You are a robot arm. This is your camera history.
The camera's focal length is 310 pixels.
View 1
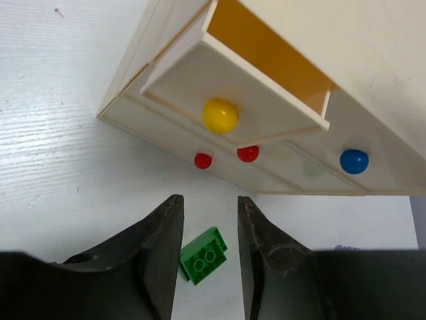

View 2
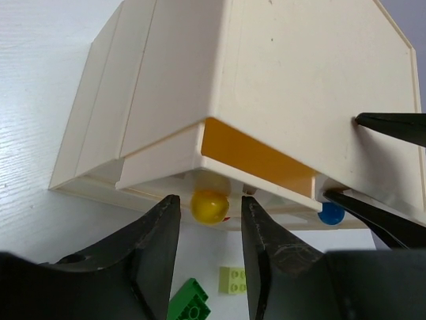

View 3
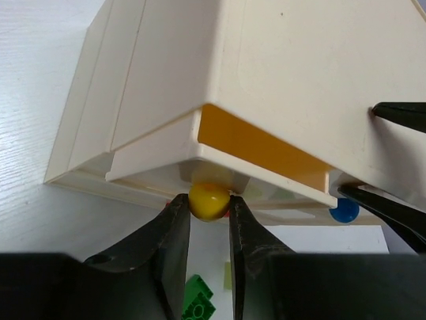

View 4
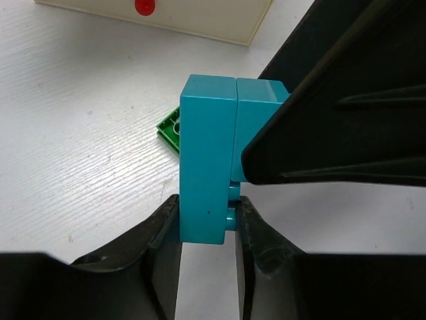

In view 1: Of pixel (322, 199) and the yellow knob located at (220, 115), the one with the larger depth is pixel (322, 199).
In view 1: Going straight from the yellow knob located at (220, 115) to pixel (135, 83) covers 3.5 in.
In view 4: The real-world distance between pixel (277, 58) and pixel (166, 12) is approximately 8.3 in.
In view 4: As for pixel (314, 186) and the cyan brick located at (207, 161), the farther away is pixel (314, 186).
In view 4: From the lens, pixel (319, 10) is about 5.1 in away.
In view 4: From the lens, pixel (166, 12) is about 12.2 in away.
